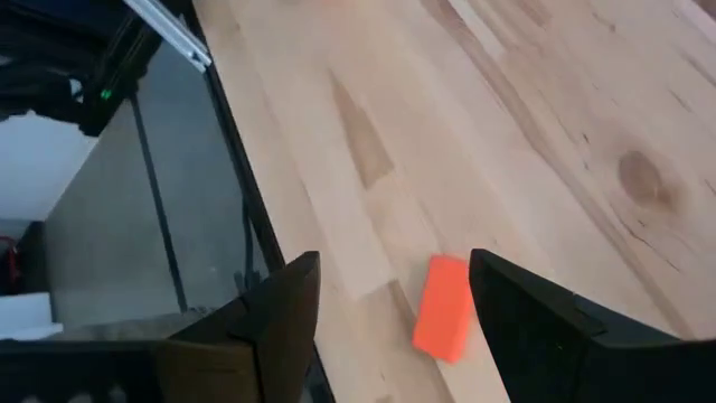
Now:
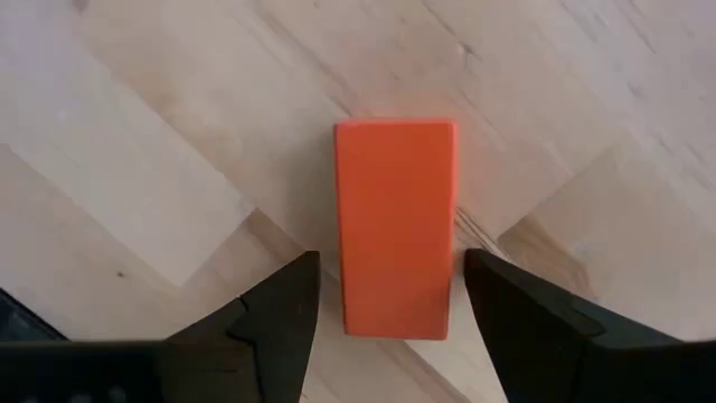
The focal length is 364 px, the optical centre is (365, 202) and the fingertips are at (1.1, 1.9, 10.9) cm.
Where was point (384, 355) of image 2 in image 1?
[426, 372]
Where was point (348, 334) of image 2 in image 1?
[413, 349]
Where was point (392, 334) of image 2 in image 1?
[432, 351]
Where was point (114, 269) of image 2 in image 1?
[332, 283]
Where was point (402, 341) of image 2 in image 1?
[436, 364]
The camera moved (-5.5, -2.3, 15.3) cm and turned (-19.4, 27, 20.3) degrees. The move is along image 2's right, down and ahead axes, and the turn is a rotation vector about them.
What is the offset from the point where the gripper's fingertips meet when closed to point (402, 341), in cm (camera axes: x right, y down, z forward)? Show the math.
Same point in image 1: (436, 364)
Lens distortion: small
Corrected for the turn = (436, 364) rotated by (19.4, -27, -20.3) degrees = (292, 229)
Shift in y = 229 - 341 = -112 px
Pixels from centre = 229 - 202 = 27 px
Depth = (focal length * move down - pixels from centre * move ahead) / shift = (364 * (-2.3) - 27 * 15.3) / (-112) = (-837.2 - 413.1) / (-112) = -1250.3 / (-112) = 11.2 cm
Right of the camera = (x - centre x) * depth / focal length = (402 - 365) * 11.2 / 364 = 1.1 cm
Down from the camera = (y - centre y) * depth / focal length = (341 - 202) * 11.2 / 364 = 4.3 cm
From the fingertips = (right, down, depth) - fingertips = (1.1, 4.3, 11.2) - (1.1, 1.9, 10.9) = (0.0, 2.4, 0.3) cm
Between the fingers? no
